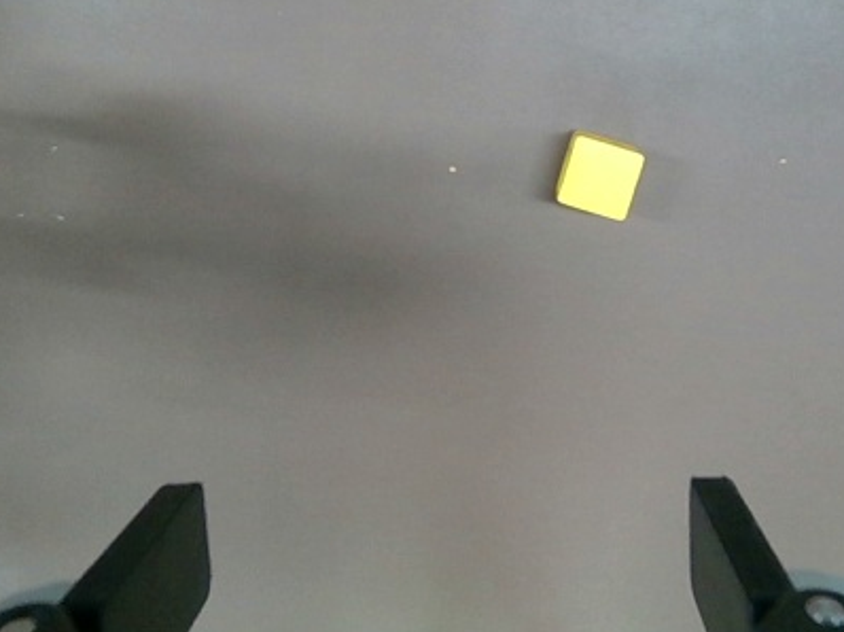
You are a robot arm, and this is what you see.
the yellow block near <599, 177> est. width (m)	0.052
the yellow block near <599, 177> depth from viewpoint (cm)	57.6
